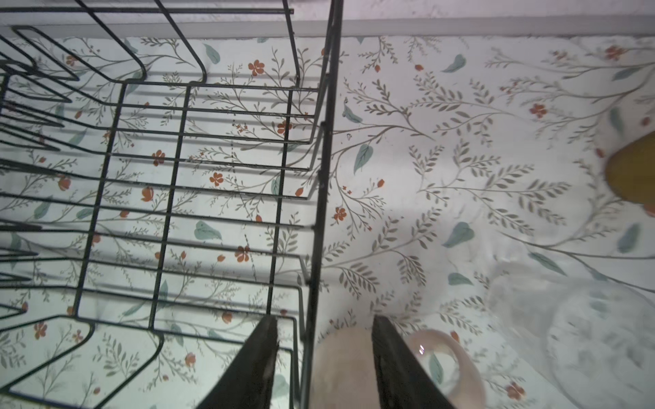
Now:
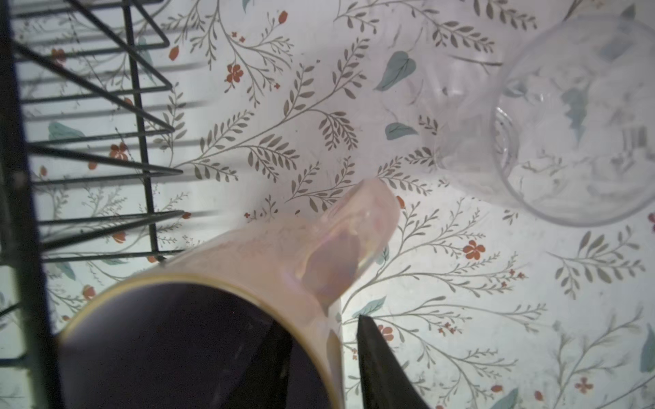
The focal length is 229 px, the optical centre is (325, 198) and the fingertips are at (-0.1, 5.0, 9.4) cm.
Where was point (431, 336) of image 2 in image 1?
out of view
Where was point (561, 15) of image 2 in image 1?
[583, 219]
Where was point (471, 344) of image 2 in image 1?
out of view
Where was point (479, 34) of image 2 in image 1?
[523, 222]
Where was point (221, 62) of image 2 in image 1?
[332, 204]
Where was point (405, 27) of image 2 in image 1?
[468, 206]
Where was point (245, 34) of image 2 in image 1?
[352, 189]
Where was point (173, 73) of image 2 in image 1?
[295, 205]
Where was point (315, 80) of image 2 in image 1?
[398, 230]
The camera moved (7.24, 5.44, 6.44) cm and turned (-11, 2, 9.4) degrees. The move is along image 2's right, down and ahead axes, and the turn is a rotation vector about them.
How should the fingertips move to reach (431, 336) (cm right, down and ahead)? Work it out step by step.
Match in image 1: out of view, so can't triangulate
Depth ≈ 17.4 cm
Right of the camera ≈ 8.1 cm
Down from the camera ≈ 9.8 cm
Offset = (right, down, depth) - fingertips = (8.1, 9.8, 17.4) - (-0.1, 5.0, 9.4) = (8.2, 4.8, 8.0) cm
Is that point where the fingertips would close? no
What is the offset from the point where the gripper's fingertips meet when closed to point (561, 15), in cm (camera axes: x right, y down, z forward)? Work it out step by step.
Match in image 1: (583, 219)
Lens distortion: small, but non-square pixels can throw off triangulation
Depth ≈ 15.4 cm
Right of the camera ≈ 15.9 cm
Down from the camera ≈ -11.6 cm
Offset = (right, down, depth) - fingertips = (15.9, -11.6, 15.4) - (-0.1, 5.0, 9.4) = (16.0, -16.6, 6.0) cm
Is that point where the fingertips would close? no
